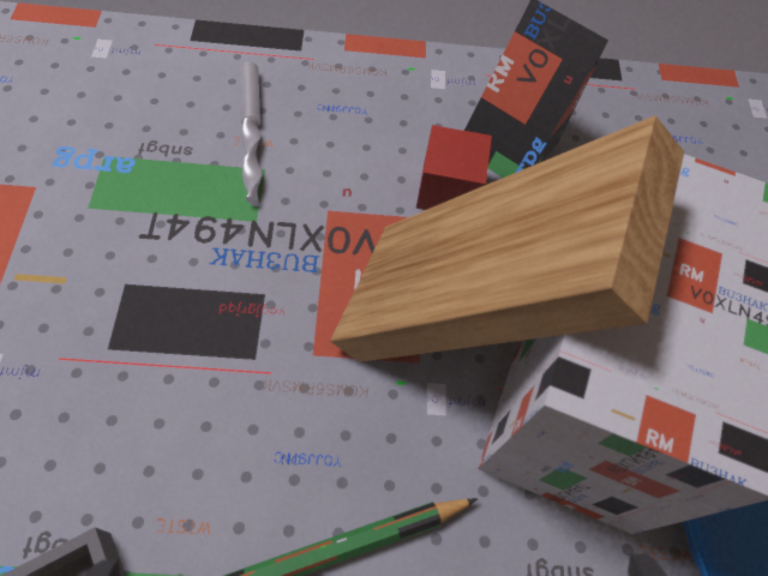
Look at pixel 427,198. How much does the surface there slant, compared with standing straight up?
0 deg.
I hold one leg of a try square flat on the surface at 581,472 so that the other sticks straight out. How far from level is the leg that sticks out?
0 deg.
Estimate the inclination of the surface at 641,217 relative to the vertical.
55 deg.
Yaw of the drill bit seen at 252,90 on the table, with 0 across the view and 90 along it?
83 deg.
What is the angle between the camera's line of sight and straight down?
28 deg.
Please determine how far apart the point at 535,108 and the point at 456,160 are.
2.2 inches.
